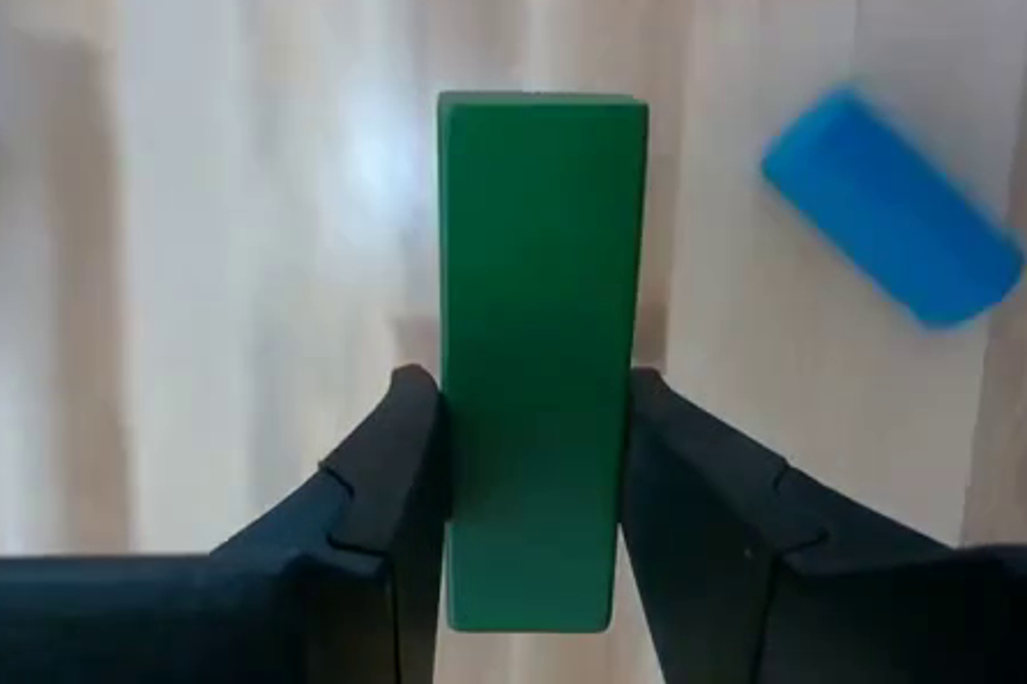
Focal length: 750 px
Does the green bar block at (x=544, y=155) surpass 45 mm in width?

No.

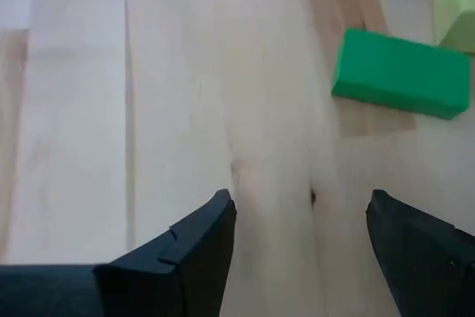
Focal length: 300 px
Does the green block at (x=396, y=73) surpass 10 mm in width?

Yes.

